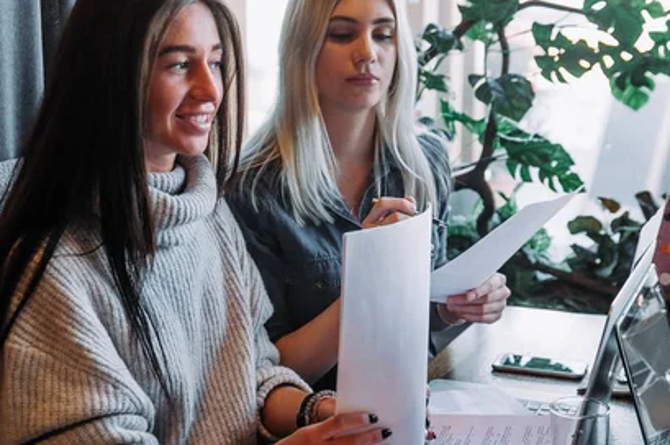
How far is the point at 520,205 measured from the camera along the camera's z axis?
3165 mm

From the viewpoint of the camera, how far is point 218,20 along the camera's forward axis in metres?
1.36

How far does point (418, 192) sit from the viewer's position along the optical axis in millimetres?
2076

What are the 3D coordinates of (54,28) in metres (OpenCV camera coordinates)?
(-0.63, -0.43, 2.32)

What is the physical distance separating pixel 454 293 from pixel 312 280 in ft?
0.98

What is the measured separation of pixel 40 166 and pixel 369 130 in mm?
971

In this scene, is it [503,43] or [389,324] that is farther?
[503,43]

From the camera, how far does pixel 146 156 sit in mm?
1326

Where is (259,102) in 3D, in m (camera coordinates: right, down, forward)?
(-0.25, -0.40, 3.39)

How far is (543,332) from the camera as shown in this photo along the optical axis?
1799 mm

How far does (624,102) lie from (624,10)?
0.84 ft

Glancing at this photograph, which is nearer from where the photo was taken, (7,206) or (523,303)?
(7,206)

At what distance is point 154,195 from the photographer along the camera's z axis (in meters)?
1.26

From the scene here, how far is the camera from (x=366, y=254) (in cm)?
100

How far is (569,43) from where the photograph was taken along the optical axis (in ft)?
9.48

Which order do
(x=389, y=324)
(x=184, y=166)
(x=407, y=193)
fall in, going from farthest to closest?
(x=407, y=193) → (x=184, y=166) → (x=389, y=324)

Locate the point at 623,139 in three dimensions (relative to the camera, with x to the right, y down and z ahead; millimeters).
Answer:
(854, -245, 3001)

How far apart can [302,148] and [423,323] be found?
2.79ft

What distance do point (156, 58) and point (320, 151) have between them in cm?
70

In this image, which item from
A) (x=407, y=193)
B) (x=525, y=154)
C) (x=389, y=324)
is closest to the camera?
(x=389, y=324)

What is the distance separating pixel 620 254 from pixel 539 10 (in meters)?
0.76

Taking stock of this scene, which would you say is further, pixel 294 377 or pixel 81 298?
pixel 294 377

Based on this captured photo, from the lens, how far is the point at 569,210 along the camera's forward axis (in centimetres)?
310
